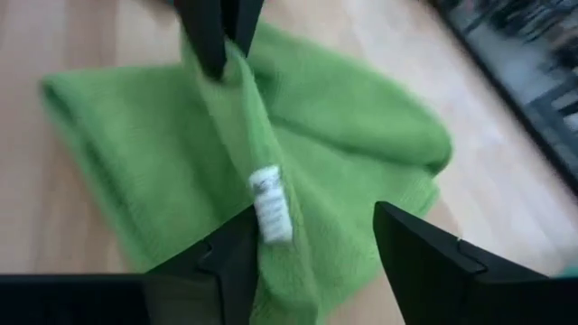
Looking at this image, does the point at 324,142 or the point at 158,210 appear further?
the point at 324,142

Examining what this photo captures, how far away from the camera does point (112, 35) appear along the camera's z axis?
16.4cm

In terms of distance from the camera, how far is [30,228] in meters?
0.10

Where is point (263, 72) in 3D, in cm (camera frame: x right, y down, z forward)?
(-1.7, -5.8, 18.5)

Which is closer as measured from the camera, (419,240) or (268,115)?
(419,240)

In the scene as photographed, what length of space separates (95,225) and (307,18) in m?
0.27

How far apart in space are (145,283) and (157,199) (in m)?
0.09

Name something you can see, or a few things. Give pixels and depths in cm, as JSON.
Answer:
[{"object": "white label", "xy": [268, 205], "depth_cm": 8.9}]

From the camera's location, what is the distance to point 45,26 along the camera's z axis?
14.6cm

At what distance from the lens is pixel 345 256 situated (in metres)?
0.14

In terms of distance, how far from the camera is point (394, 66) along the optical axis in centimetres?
34.1

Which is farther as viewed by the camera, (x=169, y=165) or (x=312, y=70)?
(x=312, y=70)

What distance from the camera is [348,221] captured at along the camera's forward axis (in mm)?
159

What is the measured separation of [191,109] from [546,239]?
1.192 ft

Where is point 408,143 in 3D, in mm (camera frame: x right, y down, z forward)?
(81, -14, 200)

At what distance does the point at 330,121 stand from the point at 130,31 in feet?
0.44

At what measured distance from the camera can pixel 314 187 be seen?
159mm

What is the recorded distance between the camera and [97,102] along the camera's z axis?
12.9cm
